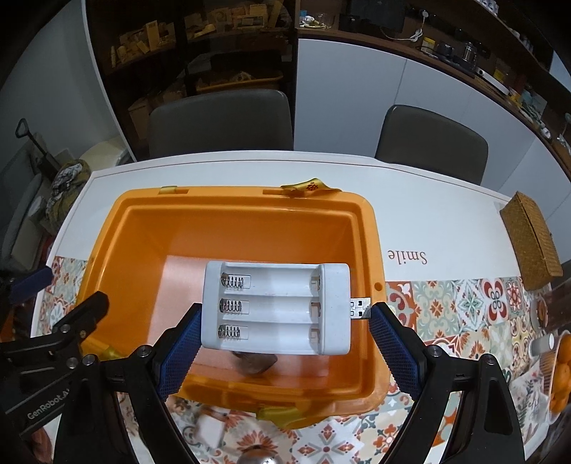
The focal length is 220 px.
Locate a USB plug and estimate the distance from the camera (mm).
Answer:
(360, 308), 113 mm

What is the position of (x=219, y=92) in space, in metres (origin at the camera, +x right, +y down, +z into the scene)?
(-0.172, -0.379, 0.426)

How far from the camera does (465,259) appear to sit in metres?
0.340

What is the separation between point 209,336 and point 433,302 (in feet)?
1.140

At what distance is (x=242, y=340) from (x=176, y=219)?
18.7 cm

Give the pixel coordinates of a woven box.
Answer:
(528, 239)

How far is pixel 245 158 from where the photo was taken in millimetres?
452

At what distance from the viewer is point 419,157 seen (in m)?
0.453

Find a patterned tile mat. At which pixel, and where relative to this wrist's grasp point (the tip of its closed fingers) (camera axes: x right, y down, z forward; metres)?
[464, 303], offset (0.317, 0.068, 0.166)

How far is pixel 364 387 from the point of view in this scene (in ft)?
0.425

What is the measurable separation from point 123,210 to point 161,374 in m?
0.233

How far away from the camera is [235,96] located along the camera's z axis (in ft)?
1.378

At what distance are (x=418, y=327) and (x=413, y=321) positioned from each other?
0.013m

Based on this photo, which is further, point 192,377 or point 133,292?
point 133,292

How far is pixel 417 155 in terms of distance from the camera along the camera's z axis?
0.449 m

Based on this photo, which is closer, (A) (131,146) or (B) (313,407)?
(B) (313,407)

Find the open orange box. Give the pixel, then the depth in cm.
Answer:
[368,232], 18.8 cm

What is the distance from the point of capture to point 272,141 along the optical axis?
1.612ft

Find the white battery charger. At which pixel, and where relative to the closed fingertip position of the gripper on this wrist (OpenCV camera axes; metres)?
(277, 309), offset (-0.007, -0.005, -0.021)

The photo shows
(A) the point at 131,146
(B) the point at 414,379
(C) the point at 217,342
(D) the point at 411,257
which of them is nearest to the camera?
(B) the point at 414,379

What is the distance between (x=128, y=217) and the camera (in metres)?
0.216

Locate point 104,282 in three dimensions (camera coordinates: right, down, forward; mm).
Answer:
(-203, 40, 177)
